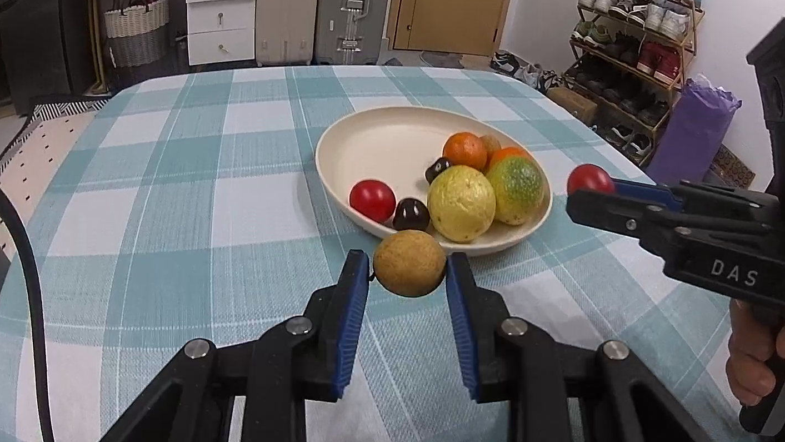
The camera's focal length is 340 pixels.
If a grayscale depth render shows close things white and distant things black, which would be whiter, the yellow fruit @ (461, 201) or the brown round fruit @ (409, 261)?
the brown round fruit
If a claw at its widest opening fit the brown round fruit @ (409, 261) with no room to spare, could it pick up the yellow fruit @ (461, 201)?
no
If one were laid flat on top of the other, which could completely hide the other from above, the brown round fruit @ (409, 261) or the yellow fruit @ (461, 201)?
the yellow fruit
